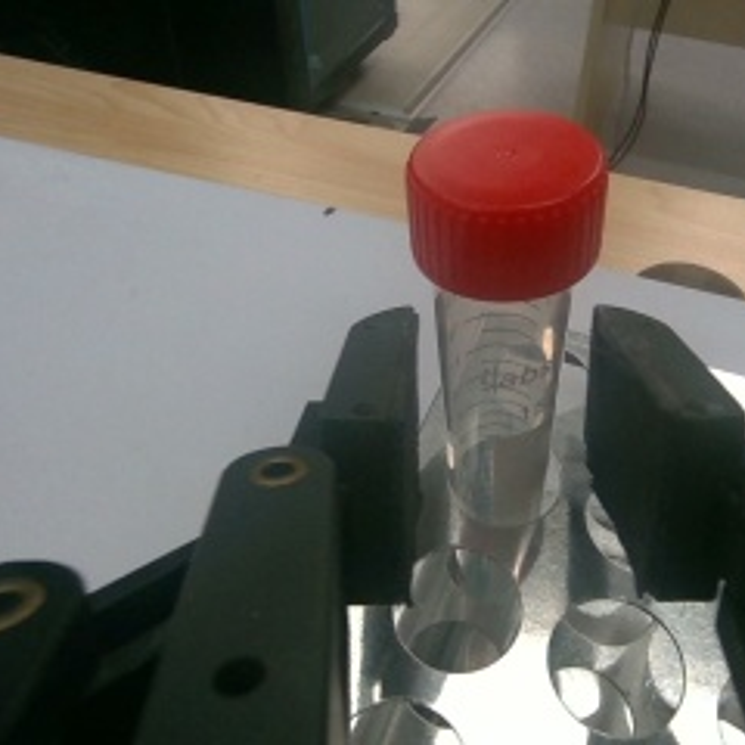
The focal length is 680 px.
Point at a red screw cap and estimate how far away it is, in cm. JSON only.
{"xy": [507, 166], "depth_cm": 6.7}
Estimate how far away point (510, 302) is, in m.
0.063
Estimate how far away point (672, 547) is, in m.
0.079
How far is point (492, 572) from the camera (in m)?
0.101
